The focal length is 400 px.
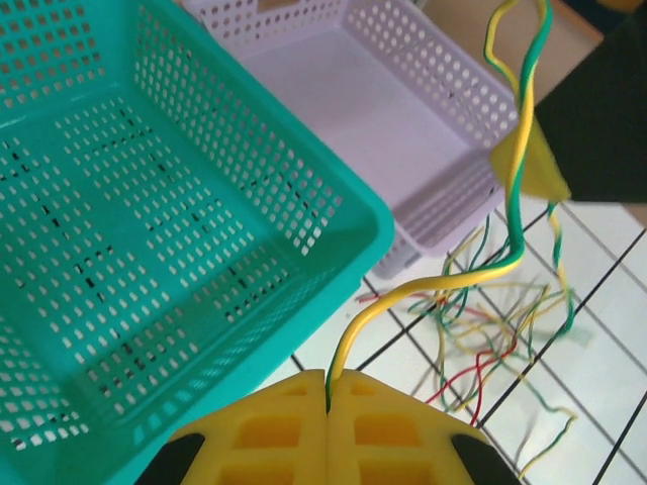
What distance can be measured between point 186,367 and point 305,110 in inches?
11.97

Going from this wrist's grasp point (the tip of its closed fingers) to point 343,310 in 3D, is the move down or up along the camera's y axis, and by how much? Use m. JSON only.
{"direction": "down", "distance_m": 0.025}

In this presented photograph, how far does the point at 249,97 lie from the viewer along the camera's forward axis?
0.312 m

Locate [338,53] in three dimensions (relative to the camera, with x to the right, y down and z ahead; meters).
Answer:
(0.022, -0.252, 0.523)

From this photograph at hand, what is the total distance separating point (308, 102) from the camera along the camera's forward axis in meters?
0.465

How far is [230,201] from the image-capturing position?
0.375 m

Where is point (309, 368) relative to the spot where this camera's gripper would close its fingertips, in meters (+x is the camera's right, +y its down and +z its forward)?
(-0.011, 0.067, 0.232)

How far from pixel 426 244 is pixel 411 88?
0.233 metres

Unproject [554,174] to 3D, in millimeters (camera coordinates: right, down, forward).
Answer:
(81, -24, 137)

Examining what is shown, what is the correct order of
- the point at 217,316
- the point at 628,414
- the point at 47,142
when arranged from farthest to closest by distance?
the point at 628,414 > the point at 47,142 > the point at 217,316

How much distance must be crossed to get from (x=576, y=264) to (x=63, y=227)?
0.530 meters

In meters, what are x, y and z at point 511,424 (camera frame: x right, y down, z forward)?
(0.167, 0.159, 0.349)

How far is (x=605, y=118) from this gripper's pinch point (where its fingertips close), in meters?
0.116

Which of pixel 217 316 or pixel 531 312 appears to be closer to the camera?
pixel 217 316

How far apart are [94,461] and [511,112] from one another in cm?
49.1

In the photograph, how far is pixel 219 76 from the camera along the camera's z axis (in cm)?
32.1

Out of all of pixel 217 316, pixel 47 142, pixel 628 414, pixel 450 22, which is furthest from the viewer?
pixel 450 22

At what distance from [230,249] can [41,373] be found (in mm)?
161

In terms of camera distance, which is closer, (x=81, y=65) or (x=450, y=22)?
(x=81, y=65)

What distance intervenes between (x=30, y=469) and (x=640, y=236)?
2.148 ft

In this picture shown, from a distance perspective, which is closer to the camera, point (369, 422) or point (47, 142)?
point (369, 422)

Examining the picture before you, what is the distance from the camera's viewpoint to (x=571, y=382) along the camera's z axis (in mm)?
386

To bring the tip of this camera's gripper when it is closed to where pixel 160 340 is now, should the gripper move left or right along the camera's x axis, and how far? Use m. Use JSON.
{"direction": "left", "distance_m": 0.124}

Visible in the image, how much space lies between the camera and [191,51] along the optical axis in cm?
32.7

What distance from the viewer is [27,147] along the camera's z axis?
1.140ft

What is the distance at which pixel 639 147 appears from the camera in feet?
0.392

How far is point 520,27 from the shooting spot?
0.586 meters
